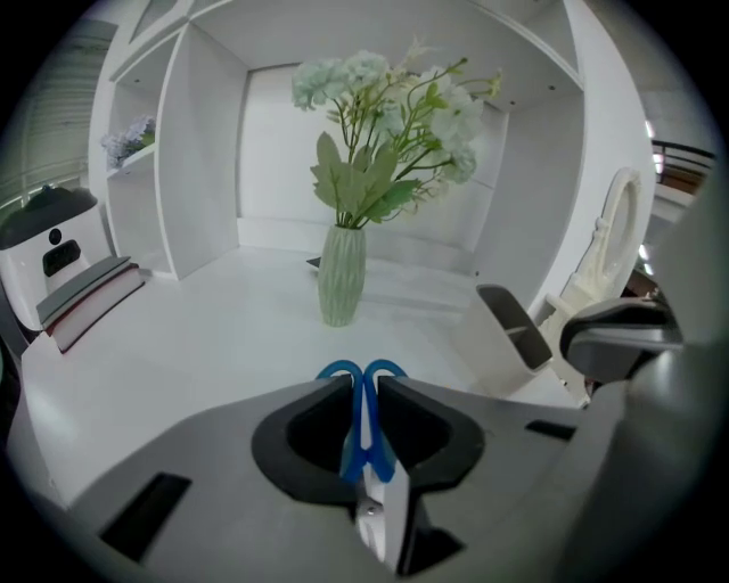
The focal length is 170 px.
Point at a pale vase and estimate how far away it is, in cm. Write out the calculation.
Pixel: (341, 273)
Edges: (317, 274), (365, 278)
Size in pixels = sqrt((365 - 317)^2 + (278 - 274)^2) = 48 px
True size: about 5.4 cm
Distance from the camera = focal length * true size / size in pixels = 170 * 5.4 / 48 = 19.1 cm
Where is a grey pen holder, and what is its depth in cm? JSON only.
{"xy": [514, 331], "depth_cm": 17.6}
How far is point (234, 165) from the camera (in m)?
0.320
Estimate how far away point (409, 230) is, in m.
0.437
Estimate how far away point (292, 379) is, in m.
0.157
